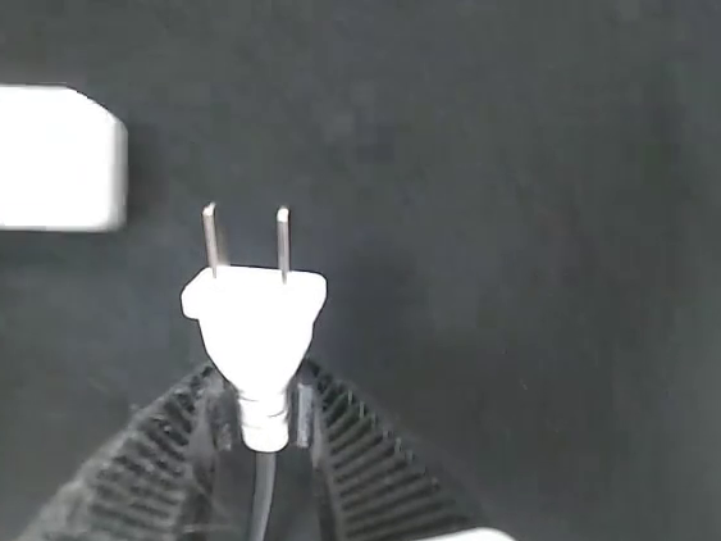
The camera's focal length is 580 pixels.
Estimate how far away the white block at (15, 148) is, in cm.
12.8
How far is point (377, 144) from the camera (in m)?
0.160
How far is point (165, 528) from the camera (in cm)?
8.2
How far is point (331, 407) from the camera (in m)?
0.112
